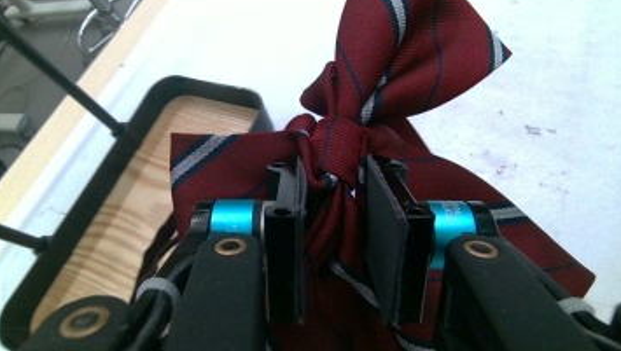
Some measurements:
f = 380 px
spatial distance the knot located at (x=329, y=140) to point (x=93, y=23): 158.6 centimeters
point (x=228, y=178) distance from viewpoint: 10.2 centimeters
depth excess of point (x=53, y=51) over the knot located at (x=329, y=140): 139.5 centimeters
